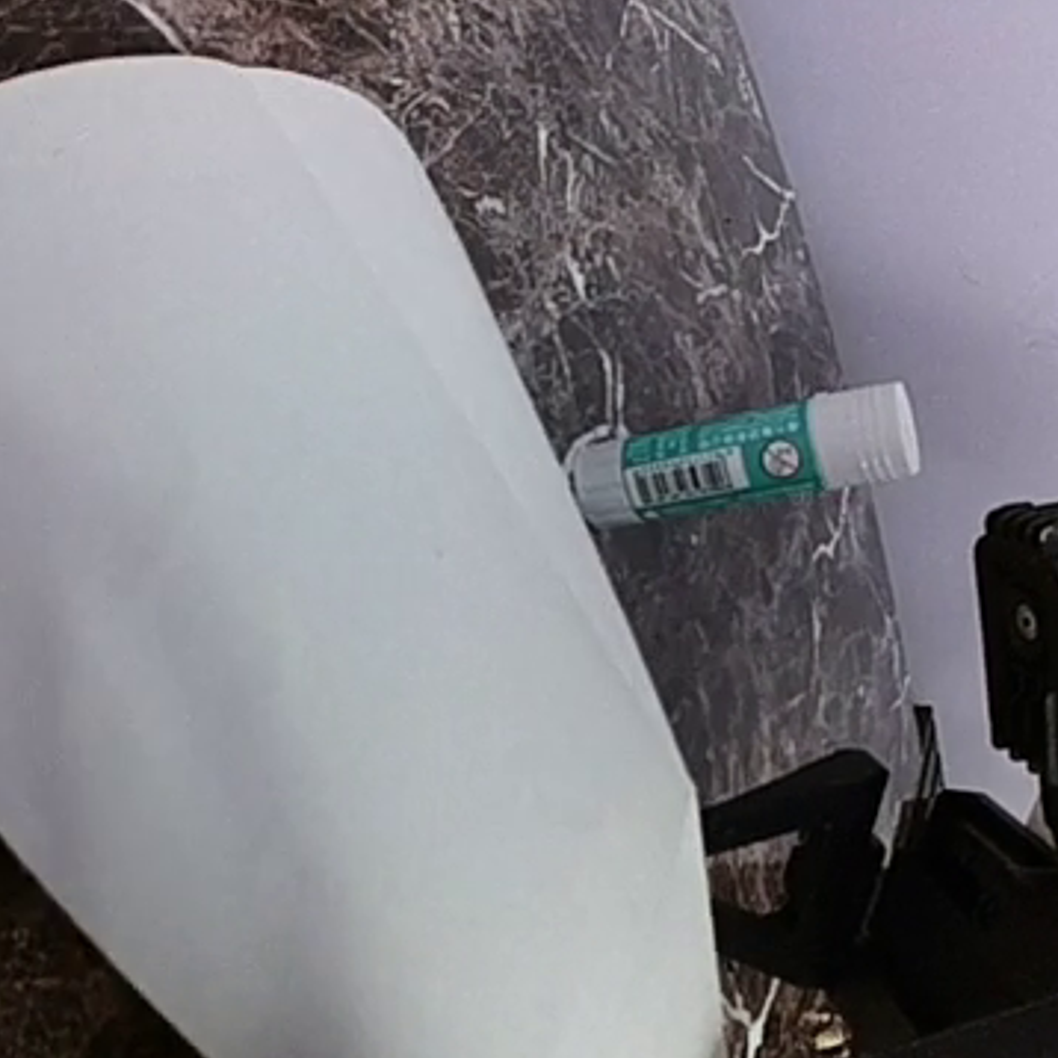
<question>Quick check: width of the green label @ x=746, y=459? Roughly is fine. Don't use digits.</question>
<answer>Two centimetres</answer>
